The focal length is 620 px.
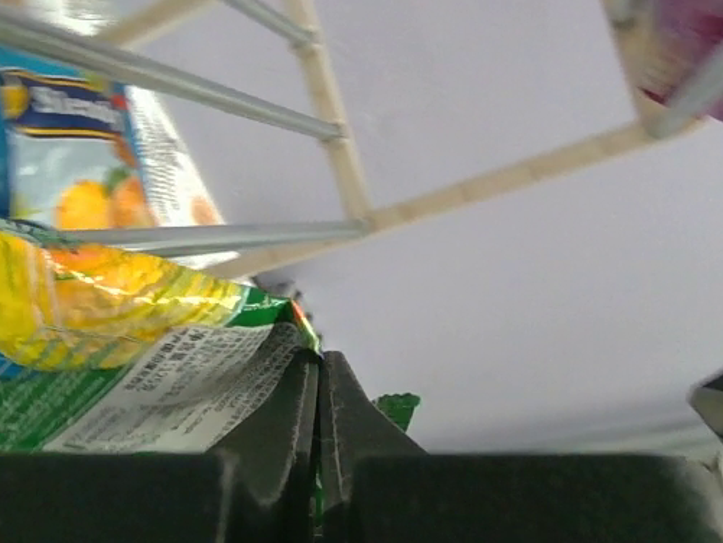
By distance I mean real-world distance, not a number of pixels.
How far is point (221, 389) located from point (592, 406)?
66.3 cm

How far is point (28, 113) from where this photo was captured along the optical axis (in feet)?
1.00

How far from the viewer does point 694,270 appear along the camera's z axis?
615 mm

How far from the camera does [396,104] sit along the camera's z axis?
0.59 meters

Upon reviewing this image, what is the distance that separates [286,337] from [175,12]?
0.33m

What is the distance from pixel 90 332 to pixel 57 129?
25.2 cm

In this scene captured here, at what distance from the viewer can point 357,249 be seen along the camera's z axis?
67.4cm

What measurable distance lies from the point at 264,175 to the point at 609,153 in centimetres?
40.1

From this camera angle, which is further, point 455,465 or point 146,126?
point 146,126

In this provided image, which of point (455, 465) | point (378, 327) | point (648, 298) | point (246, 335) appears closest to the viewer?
point (455, 465)

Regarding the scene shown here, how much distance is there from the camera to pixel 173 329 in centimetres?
11.5

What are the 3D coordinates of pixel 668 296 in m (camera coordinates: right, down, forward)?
(0.306, 0.026, 0.633)

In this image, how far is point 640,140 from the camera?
0.31 metres

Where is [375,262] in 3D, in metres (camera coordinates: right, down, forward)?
(0.014, -0.010, 0.676)

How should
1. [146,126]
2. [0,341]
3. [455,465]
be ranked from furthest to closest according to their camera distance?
[146,126]
[0,341]
[455,465]

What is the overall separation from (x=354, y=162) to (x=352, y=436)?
0.29 m

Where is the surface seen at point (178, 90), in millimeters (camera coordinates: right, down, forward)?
(-65, -64, 217)

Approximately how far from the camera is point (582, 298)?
25.60 inches

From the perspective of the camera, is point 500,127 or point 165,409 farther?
point 500,127

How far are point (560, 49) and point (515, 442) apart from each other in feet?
1.48

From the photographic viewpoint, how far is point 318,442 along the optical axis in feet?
0.31

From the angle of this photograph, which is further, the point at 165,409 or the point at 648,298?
the point at 648,298

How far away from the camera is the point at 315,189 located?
64.6 centimetres
